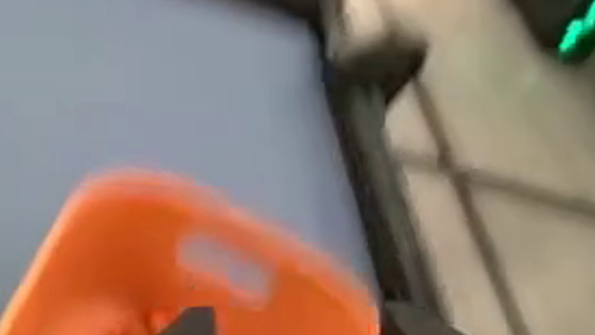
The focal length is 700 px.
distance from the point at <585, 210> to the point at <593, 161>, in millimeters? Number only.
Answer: 386
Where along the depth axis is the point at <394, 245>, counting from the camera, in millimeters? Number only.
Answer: 333
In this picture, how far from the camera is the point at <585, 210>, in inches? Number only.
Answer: 97.4
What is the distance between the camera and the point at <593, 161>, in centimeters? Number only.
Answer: 278.9
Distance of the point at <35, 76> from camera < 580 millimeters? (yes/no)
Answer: Yes
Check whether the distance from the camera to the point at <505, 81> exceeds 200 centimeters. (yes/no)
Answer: Yes
